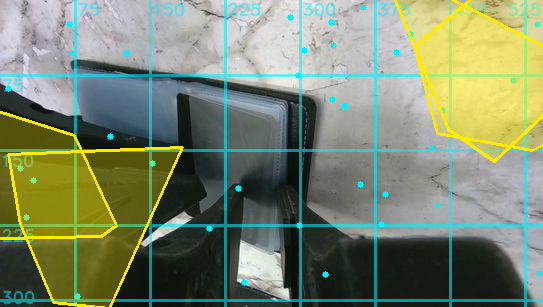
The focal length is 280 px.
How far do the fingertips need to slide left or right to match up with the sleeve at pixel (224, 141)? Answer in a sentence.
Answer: It's 1.8cm left.
